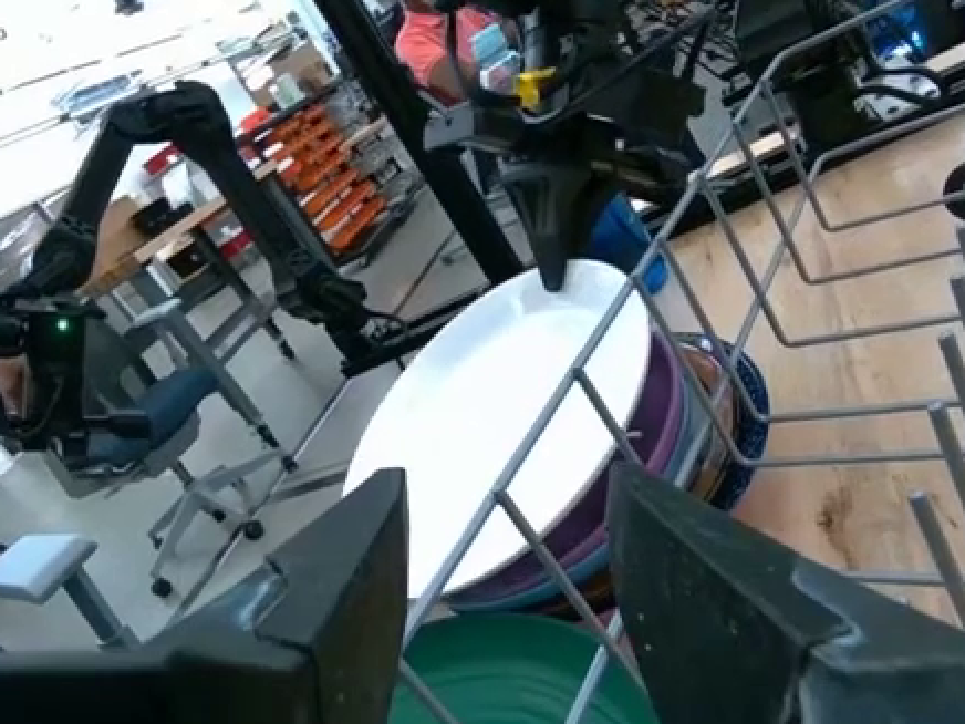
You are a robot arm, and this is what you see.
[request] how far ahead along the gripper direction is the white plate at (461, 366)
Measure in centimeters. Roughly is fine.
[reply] The white plate at (461, 366) is 37 centimeters ahead.
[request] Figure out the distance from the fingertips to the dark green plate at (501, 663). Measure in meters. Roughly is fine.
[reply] That's about 0.27 meters.
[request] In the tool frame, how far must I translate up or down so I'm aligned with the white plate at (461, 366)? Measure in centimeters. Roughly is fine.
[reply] You'd move 11 centimeters down.
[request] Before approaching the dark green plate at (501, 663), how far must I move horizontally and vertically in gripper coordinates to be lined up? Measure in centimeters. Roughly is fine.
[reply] It's 2 centimeters right and 20 centimeters down.
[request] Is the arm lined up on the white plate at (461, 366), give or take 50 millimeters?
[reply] No
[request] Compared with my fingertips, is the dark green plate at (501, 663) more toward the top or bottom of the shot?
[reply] The dark green plate at (501, 663) is nearer the bottom of the shot than the fingertips.
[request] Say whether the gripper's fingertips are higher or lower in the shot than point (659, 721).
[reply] The gripper's fingertips are higher in the shot.
